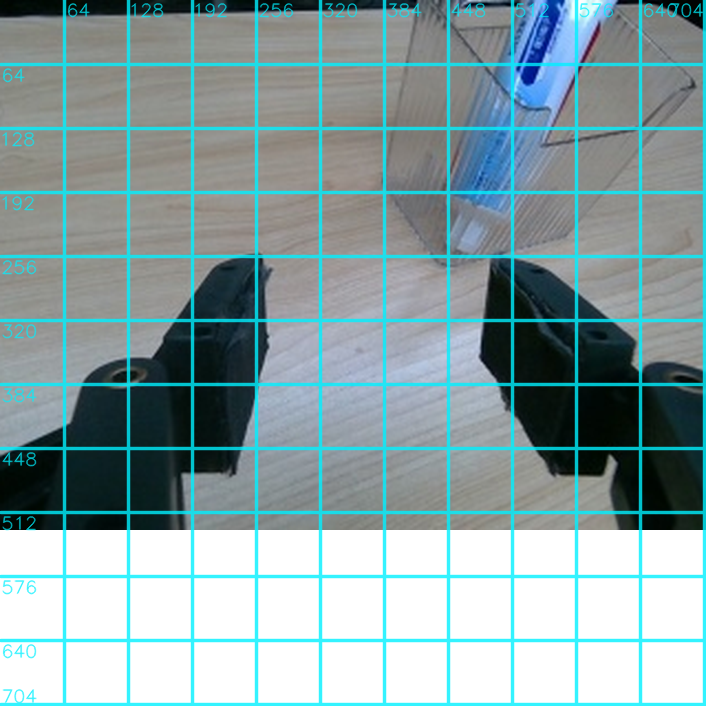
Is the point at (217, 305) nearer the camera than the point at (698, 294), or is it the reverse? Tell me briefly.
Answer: I'd say the point at (217, 305).
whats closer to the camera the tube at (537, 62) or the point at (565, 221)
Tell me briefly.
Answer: That's the tube at (537, 62).
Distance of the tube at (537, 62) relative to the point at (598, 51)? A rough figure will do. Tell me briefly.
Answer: 51mm
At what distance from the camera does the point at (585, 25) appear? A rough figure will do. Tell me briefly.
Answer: Looks like 244mm.
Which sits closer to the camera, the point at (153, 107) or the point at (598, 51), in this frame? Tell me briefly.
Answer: The point at (598, 51) is nearer the lens.
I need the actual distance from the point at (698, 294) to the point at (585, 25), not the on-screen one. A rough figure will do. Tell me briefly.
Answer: About 173mm apart.
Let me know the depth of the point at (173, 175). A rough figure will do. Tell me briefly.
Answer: The point at (173, 175) sits about 281mm away.
